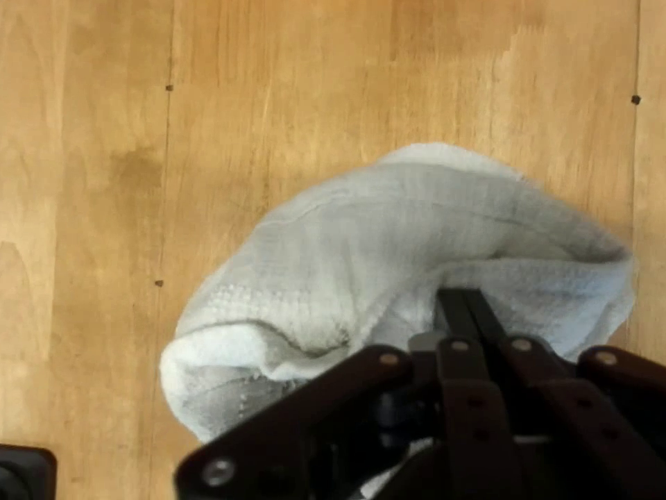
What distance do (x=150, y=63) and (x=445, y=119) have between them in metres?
0.206

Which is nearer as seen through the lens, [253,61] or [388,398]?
[388,398]

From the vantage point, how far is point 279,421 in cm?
9.8

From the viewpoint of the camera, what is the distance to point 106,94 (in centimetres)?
36.7

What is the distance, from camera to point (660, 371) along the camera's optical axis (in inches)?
4.35

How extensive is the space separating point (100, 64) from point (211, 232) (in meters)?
0.143

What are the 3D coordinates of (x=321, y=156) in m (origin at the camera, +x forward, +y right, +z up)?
(0.337, -0.007, 0.061)

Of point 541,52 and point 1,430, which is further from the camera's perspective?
point 1,430

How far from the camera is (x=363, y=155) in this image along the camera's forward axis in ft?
1.088

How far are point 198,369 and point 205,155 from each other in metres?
0.202

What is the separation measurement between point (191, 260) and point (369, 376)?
26.3 centimetres

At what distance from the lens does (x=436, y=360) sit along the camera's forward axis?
0.122 meters

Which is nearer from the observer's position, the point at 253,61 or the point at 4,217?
the point at 253,61

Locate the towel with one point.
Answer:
(373,237)

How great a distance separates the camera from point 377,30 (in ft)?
1.088

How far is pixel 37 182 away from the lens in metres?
0.376

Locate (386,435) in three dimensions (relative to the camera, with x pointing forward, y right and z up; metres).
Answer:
(0.121, 0.013, -0.045)

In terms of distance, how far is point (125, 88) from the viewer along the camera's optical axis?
1.195 feet
